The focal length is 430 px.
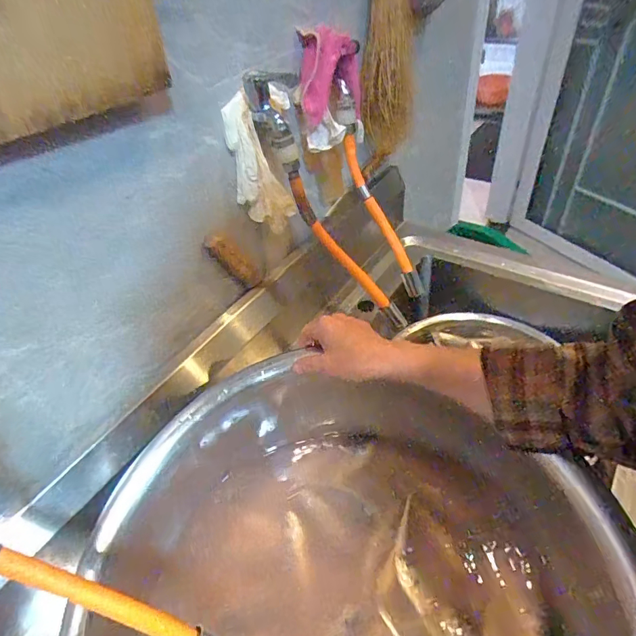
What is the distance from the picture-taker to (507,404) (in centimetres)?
39.9

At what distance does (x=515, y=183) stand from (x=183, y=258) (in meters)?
1.975

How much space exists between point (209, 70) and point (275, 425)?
1.485ft

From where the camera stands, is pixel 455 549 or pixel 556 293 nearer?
pixel 455 549

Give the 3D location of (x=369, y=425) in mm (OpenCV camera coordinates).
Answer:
(68, 141, 566)

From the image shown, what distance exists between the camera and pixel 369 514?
53.9cm

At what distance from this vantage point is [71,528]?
1.586ft

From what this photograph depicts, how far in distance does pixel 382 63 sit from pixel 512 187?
65.34 inches

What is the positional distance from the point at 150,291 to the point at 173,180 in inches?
5.72

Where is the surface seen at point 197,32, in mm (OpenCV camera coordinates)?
(-120, -284, 429)

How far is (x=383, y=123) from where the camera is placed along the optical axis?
78.8 cm

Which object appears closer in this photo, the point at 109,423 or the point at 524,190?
the point at 109,423

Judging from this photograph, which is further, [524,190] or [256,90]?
[524,190]

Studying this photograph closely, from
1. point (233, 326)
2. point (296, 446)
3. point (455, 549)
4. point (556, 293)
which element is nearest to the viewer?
point (455, 549)

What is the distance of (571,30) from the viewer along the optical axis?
5.585 feet

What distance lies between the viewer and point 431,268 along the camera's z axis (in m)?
0.868

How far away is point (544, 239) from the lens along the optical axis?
6.821 feet

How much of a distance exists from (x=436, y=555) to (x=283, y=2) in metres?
0.649

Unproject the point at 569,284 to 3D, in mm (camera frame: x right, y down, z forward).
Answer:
(453, -60, 777)

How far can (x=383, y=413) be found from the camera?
56.0 cm

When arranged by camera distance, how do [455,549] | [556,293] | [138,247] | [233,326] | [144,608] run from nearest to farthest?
[144,608] → [455,549] → [138,247] → [233,326] → [556,293]

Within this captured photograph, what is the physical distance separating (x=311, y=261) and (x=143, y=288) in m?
0.269

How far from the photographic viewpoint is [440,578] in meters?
0.462
